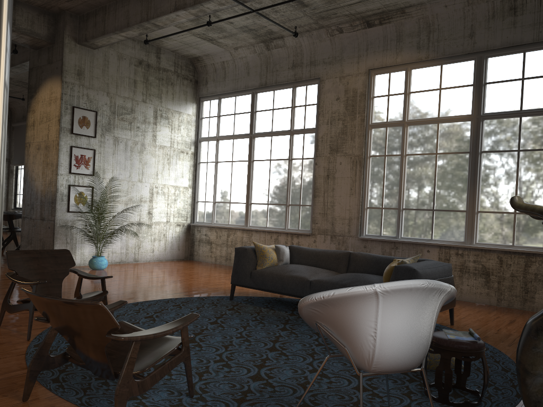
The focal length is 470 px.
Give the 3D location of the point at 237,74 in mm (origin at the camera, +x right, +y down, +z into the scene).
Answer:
(-848, -3565, 11656)

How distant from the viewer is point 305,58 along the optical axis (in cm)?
1039

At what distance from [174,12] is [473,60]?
5265 mm

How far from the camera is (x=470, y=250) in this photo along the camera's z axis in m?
8.15

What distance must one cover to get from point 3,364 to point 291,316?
343 centimetres

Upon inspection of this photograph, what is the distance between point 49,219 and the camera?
980 centimetres

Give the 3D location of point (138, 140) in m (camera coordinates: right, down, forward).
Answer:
(-3.16, -1.85, 11.14)

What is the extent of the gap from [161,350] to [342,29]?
325 inches

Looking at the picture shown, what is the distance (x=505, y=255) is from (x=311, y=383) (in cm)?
604

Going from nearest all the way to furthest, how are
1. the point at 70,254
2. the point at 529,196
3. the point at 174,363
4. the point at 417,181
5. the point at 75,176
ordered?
1. the point at 174,363
2. the point at 70,254
3. the point at 529,196
4. the point at 417,181
5. the point at 75,176

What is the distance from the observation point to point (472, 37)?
26.9 feet

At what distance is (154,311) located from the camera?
6.07m

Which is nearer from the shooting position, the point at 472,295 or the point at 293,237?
the point at 472,295

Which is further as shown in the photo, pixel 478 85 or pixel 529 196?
pixel 478 85

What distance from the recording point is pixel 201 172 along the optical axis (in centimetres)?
1246

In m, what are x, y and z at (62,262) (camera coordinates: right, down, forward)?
(-2.44, 0.51, 5.47)

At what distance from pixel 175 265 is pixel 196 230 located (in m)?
1.48

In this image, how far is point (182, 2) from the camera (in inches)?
308

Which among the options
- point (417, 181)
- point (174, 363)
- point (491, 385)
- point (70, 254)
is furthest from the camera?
point (417, 181)

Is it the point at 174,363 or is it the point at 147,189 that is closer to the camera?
the point at 174,363

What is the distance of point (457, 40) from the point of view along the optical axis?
8374 millimetres

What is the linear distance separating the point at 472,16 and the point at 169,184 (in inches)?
300

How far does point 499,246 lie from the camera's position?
791 centimetres
